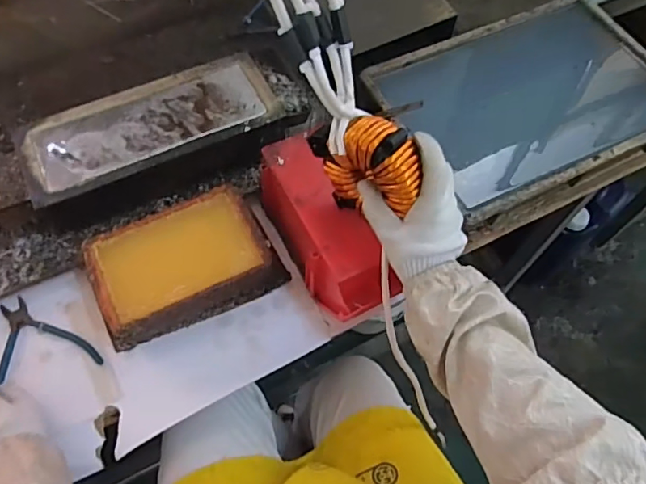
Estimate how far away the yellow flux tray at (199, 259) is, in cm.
65.2
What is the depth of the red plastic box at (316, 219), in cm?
64.2
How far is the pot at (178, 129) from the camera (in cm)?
73.5
